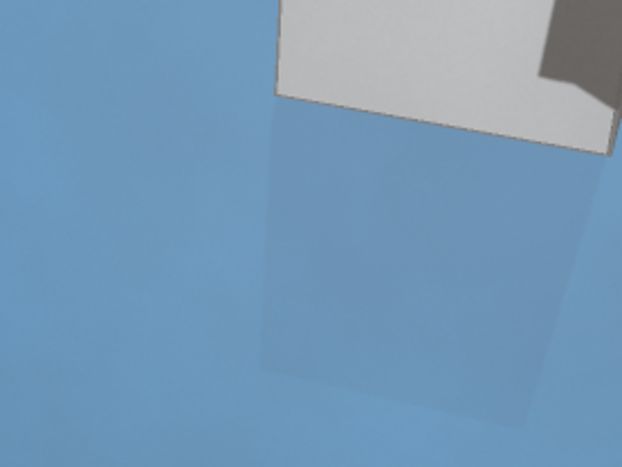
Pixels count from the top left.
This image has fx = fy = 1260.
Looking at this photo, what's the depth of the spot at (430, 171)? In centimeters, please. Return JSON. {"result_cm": 27}
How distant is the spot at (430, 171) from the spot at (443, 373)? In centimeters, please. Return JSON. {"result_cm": 5}
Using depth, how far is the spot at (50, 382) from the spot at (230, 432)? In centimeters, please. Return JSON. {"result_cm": 5}
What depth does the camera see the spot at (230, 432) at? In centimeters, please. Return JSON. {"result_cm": 32}
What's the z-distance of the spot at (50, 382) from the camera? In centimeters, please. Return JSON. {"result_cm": 33}
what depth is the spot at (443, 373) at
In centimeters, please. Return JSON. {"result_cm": 29}
